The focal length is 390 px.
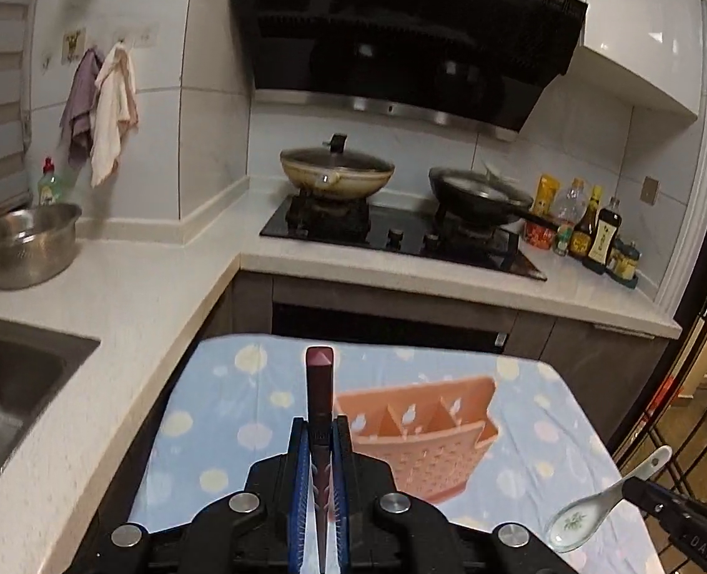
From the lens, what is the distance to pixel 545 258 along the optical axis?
3.752ft

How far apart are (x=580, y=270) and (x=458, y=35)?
0.815 meters

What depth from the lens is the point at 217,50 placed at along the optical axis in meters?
0.793

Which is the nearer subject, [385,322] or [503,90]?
[385,322]

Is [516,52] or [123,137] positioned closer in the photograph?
[123,137]

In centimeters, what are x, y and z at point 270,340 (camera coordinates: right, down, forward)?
(-13.2, 8.4, 60.1)

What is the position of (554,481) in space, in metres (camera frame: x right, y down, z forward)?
(0.294, 0.264, 0.440)

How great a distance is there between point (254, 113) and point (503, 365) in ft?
3.661

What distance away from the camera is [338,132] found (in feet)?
4.099

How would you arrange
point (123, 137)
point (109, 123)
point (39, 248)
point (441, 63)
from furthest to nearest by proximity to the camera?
point (441, 63) → point (123, 137) → point (109, 123) → point (39, 248)

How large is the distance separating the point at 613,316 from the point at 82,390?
3.787 ft

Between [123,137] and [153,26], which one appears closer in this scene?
[153,26]

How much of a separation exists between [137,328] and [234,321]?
1.295ft

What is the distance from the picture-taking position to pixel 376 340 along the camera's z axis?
0.928 m

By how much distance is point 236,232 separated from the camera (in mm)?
916

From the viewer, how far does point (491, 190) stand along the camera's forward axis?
0.987 m

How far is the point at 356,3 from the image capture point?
77.9 centimetres

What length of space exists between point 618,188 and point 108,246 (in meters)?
1.769

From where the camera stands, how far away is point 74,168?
690 millimetres

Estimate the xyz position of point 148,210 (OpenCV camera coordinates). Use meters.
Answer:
(-0.458, -0.185, 0.774)

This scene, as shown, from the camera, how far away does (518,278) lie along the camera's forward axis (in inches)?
36.55

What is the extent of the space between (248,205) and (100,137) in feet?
1.769

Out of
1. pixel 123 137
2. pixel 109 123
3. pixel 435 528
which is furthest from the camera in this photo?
pixel 123 137
